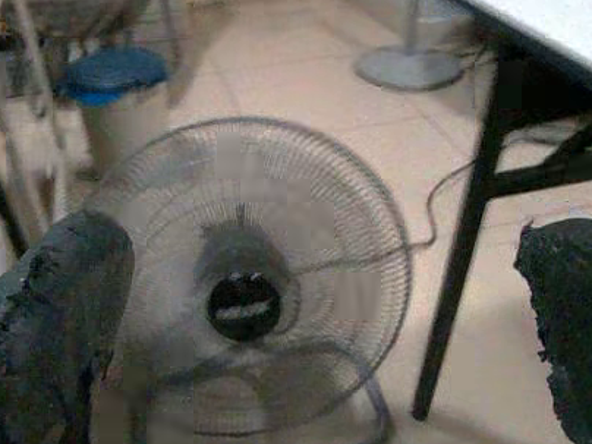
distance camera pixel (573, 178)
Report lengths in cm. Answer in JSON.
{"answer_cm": 67.2}
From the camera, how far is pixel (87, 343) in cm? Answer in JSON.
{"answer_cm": 8.1}
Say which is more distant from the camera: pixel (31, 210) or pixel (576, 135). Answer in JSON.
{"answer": "pixel (31, 210)"}
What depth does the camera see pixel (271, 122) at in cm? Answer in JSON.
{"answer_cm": 68.9}
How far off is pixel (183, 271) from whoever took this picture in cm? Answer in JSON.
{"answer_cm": 75.0}
